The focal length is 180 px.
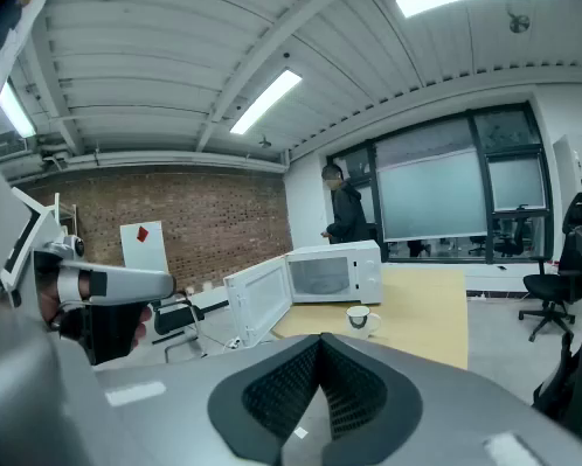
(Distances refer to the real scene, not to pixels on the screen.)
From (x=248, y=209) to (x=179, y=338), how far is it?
2.496m

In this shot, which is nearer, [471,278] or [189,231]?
[471,278]

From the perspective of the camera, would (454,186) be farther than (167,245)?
No

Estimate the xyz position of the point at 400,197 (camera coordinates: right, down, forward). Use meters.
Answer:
(1.708, -0.597, 2.454)

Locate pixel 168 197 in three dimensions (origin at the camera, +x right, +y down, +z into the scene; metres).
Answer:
(-2.022, -0.599, 2.721)

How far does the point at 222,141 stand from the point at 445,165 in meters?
3.608

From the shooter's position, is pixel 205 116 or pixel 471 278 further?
pixel 205 116

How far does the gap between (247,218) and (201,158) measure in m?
1.370

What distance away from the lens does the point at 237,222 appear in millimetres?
3423

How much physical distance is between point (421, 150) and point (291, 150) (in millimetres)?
2540

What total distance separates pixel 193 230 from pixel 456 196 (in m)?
4.125

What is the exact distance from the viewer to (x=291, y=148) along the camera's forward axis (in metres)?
3.652

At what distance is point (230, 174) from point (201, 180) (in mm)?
574

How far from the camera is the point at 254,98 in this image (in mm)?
1667

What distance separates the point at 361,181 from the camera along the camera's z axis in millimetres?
2950

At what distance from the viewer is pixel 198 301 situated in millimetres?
2795

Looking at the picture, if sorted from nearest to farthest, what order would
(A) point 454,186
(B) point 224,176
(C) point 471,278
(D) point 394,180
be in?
(C) point 471,278
(A) point 454,186
(D) point 394,180
(B) point 224,176

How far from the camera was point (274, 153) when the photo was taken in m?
3.769

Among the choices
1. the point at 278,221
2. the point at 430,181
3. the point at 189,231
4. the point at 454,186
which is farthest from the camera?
the point at 278,221

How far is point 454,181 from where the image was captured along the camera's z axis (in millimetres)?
1807

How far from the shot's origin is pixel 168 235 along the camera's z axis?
2688mm

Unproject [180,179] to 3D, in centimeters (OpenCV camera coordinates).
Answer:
(-189.8, -93.0, 284.5)

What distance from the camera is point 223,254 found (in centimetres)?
321.9
